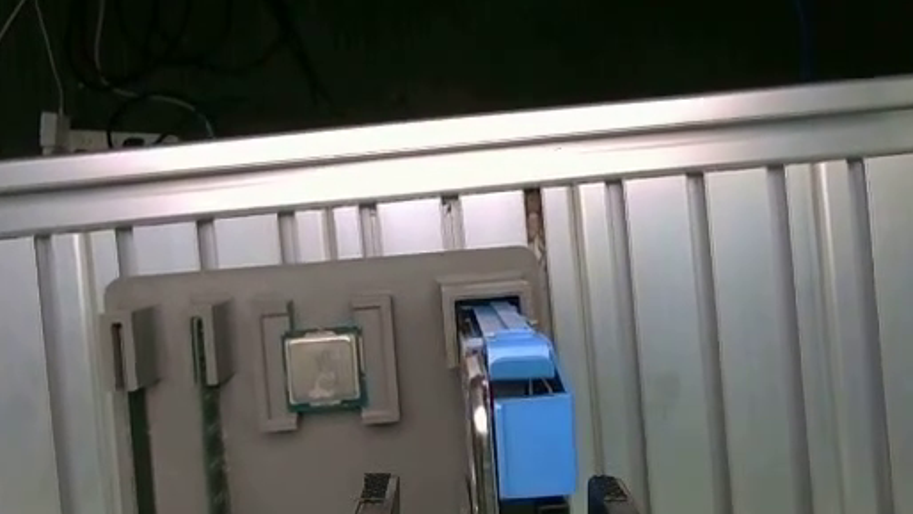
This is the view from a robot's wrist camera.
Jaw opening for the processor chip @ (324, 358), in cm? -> Probably around 3 cm.
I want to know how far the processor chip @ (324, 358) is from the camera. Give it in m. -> Looks like 0.32 m.
